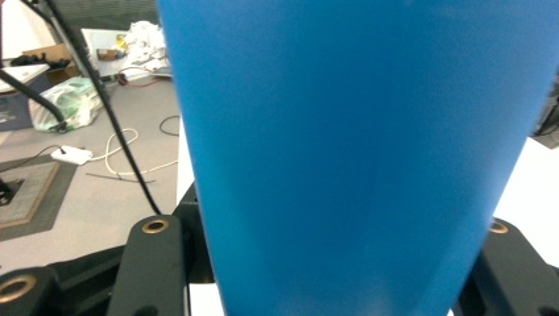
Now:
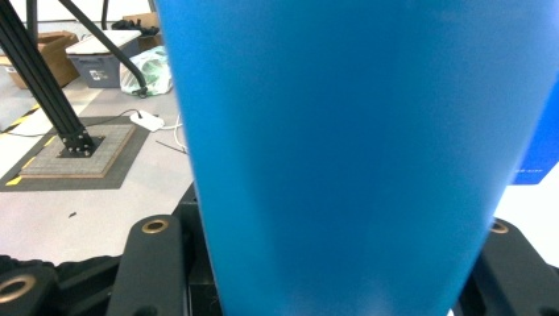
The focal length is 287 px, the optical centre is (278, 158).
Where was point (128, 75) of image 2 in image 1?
[41, 112]
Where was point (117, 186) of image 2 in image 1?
[48, 227]
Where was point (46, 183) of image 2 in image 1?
out of view
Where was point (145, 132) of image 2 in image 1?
[72, 166]
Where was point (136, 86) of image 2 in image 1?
[53, 122]
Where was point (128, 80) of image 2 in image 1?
[42, 117]
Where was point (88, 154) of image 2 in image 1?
[6, 201]
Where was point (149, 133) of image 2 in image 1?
[77, 167]
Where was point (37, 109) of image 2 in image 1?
out of view
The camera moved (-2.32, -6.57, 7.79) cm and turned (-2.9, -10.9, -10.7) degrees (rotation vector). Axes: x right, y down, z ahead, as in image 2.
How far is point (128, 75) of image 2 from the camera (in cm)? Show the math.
In image 1: (41, 112)
Lens distortion: small
Without the rotation = (41, 112) rotated by (2.9, 10.9, 10.7) degrees = (131, 69)
Disparity in y = 69 - 75 = -6 px, too small to triangulate
Depth ≈ 199.5 cm
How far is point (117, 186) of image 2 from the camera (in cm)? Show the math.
In image 1: (48, 227)
Lens distortion: small
Without the rotation = (48, 227) rotated by (2.9, 10.9, 10.7) degrees = (122, 171)
Disparity in y = 171 - 186 = -15 px
Pixels from centre = 171 - 158 = 13 px
Depth = (focal length · move down - pixels from centre · move ahead) / disparity = (287 · (-6.57) - 13 · 7.79) / (-15) = (-1885.59 - 101.27) / (-15) = -1986.86 / (-15) = 132.5 cm
